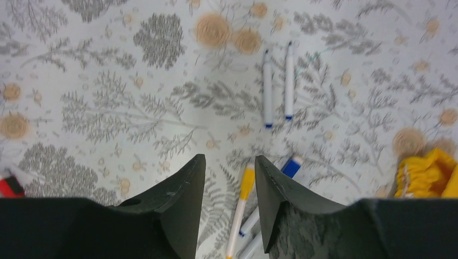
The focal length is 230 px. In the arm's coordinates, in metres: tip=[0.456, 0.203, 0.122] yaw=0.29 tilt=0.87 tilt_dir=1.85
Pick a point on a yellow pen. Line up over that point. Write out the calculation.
Yellow pen: pixel (248, 175)
Where the gripper would land: (230, 147)
Error right in the image: about 0.020 m
Error up in the image: about -0.030 m
Image right, in the arm's axes = (cos(yaw), sin(yaw)) = (cos(0.29), sin(0.29)) = (0.958, 0.286)
Image up, in the arm's axes = (-sin(yaw), cos(yaw)) = (-0.286, 0.958)
Move = error right * image right + error up * image up = 0.020 * (0.958, 0.286) + (-0.030) * (-0.286, 0.958) = (0.028, -0.023) m
New position = tip + move = (0.456, 0.203) + (0.028, -0.023) = (0.484, 0.180) m
Distance to move = sqrt(0.028^2 + (-0.023)^2) = 0.036 m
Lined up before the move (within 0.02 m)? 0.036 >= 0.02, so no
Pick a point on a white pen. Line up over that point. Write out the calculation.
White pen: pixel (268, 66)
Where the gripper would land: (230, 147)
Error right in the image: about 0.044 m
Error up in the image: about 0.092 m
Image right, in the arm's axes = (cos(yaw), sin(yaw)) = (cos(0.29), sin(0.29)) = (0.958, 0.286)
Image up, in the arm's axes = (-sin(yaw), cos(yaw)) = (-0.286, 0.958)
Move = error right * image right + error up * image up = 0.044 * (0.958, 0.286) + 0.092 * (-0.286, 0.958) = (0.016, 0.101) m
New position = tip + move = (0.456, 0.203) + (0.016, 0.101) = (0.472, 0.304) m
Distance to move = sqrt(0.016^2 + 0.101^2) = 0.102 m
Lined up before the move (within 0.02 m)? 0.102 >= 0.02, so no
